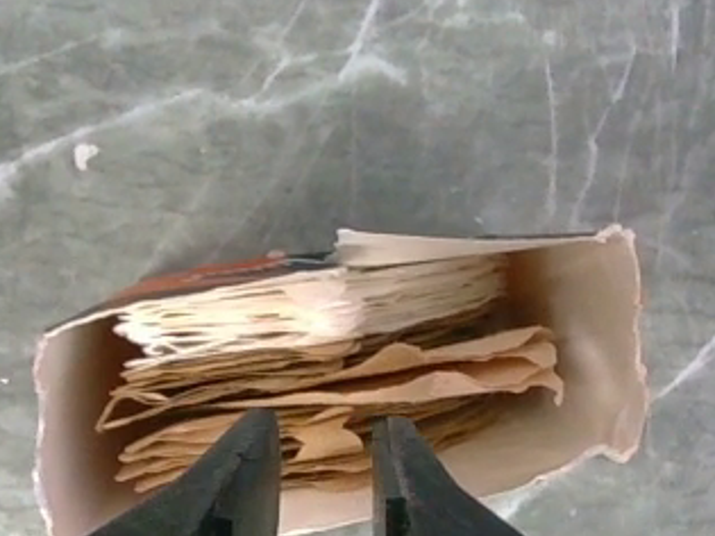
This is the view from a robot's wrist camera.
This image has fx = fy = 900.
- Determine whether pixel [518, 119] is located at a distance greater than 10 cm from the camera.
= Yes
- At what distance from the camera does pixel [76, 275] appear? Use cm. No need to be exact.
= 32
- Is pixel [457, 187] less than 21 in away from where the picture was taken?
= Yes
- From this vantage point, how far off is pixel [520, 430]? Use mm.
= 234
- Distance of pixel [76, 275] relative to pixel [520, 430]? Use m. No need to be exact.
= 0.17
